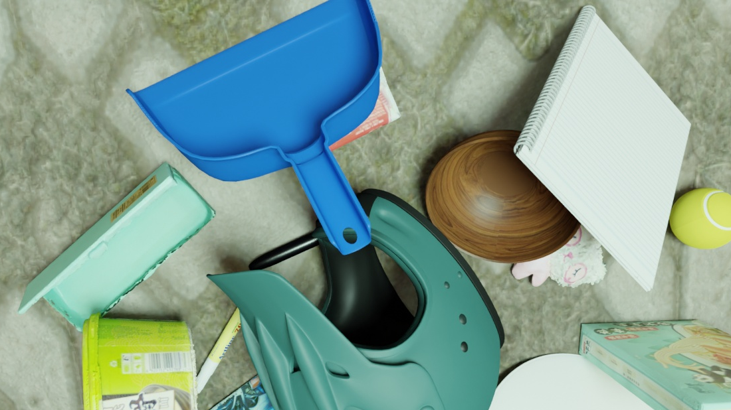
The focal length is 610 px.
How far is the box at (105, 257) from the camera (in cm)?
57.9
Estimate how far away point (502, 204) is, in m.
0.573
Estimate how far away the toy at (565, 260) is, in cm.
65.3
